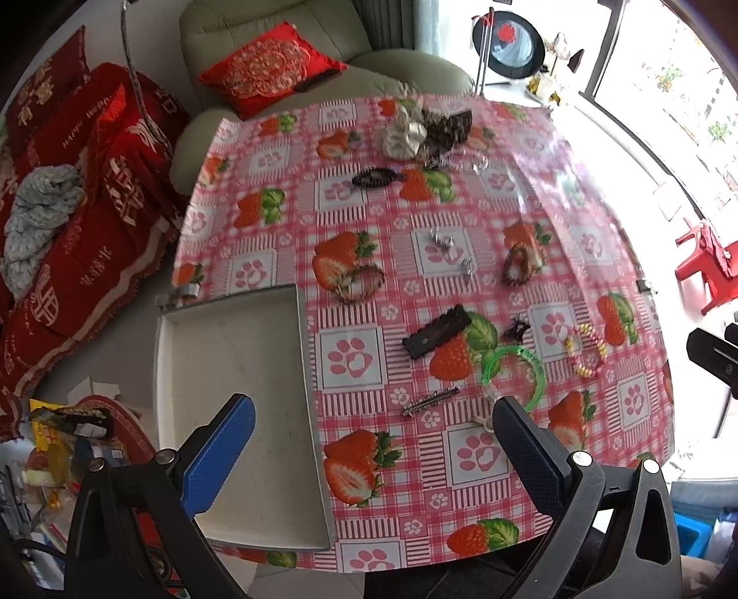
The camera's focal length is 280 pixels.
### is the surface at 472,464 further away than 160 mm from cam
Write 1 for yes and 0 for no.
1

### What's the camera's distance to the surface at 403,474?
~267 mm.

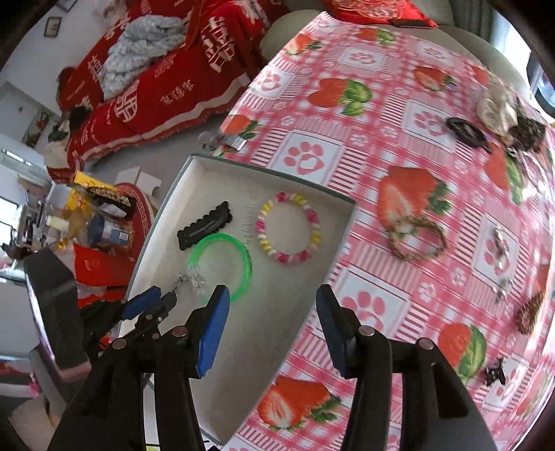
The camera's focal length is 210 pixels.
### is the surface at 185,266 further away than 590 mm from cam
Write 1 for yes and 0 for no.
0

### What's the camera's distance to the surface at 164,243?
~262 mm.

